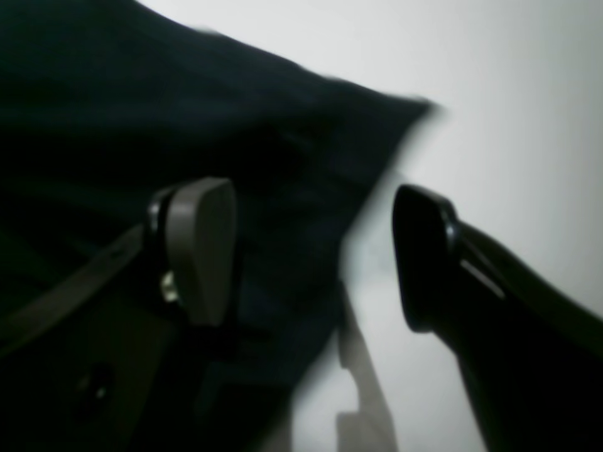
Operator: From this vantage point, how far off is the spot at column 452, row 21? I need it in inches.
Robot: It's about 11.0 in away.
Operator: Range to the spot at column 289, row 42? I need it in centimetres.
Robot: Roughly 22.3 cm from the viewpoint.
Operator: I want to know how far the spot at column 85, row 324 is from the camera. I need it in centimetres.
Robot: About 6.1 cm.
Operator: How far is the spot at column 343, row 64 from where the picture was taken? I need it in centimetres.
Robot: The depth is 23.5 cm.
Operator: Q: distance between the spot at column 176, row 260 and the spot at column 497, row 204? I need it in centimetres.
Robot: About 24.0 cm, straight-line.
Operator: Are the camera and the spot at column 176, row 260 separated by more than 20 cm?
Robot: no
